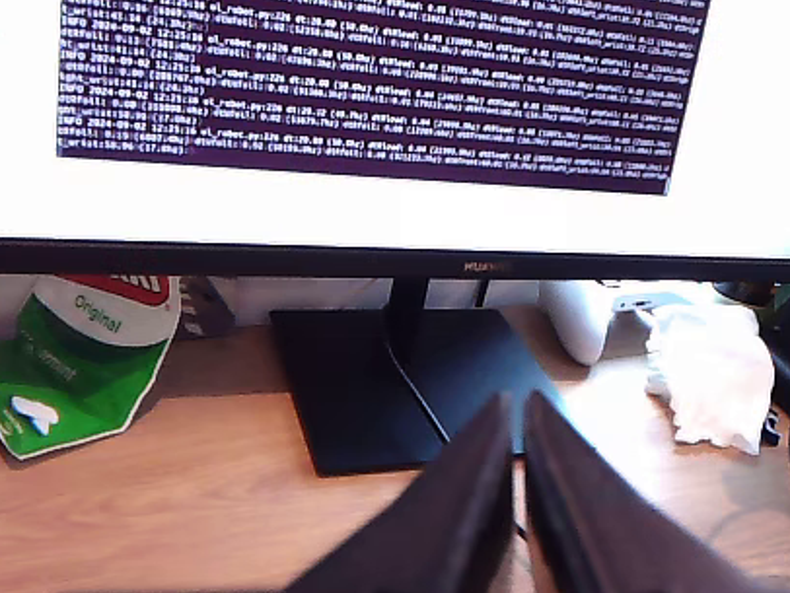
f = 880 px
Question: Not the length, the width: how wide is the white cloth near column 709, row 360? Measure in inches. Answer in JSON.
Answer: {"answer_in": 3.6}

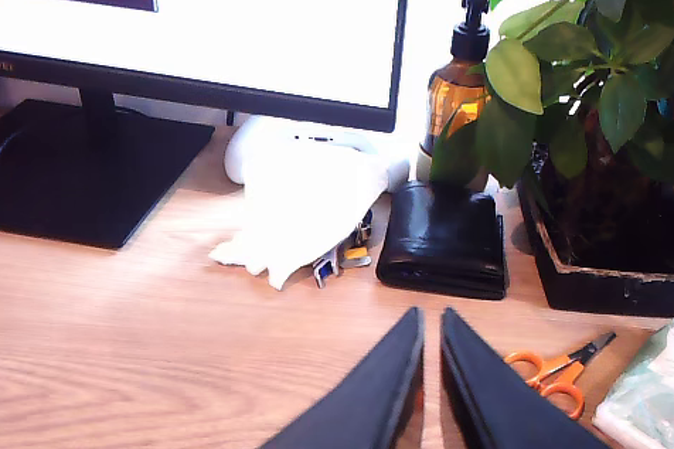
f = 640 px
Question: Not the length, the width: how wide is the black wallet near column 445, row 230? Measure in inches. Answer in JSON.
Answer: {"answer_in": 3.5}

